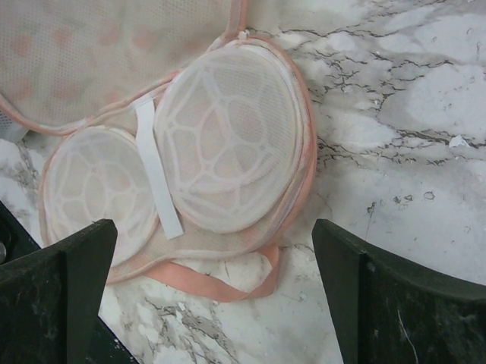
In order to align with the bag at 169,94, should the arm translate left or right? Left
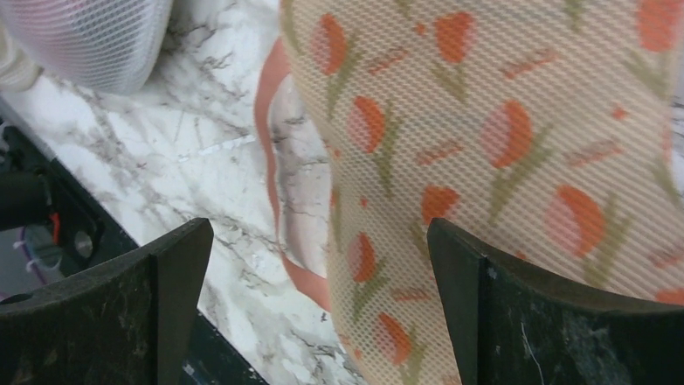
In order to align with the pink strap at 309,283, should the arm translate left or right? Left
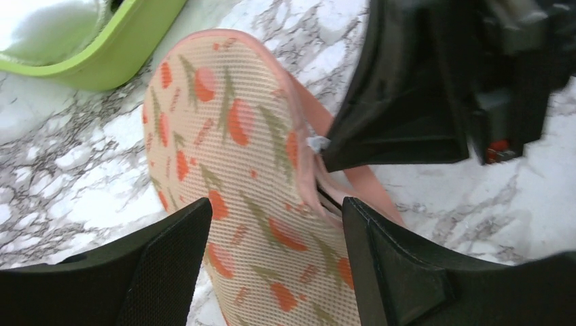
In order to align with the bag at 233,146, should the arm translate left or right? Left
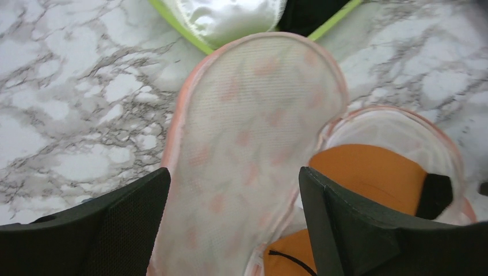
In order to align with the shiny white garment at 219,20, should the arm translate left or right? Left
